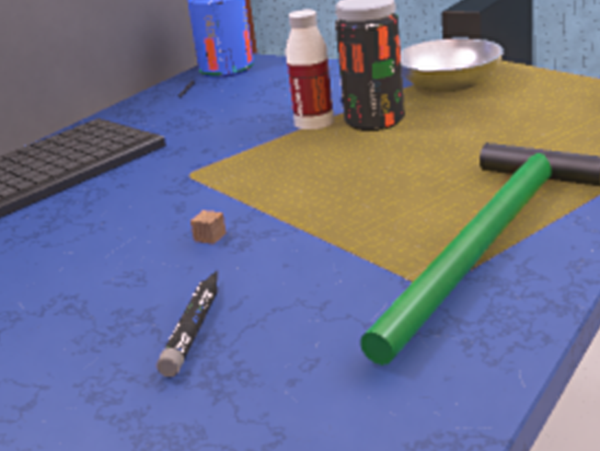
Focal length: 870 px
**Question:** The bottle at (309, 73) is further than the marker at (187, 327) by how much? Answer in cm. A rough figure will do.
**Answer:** 33

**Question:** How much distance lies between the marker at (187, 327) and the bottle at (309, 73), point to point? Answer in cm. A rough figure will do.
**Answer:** 42

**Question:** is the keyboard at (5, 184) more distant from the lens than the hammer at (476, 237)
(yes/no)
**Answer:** Yes.

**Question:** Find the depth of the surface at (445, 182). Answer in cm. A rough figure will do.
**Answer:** 81

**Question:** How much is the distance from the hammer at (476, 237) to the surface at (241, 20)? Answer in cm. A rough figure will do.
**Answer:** 62

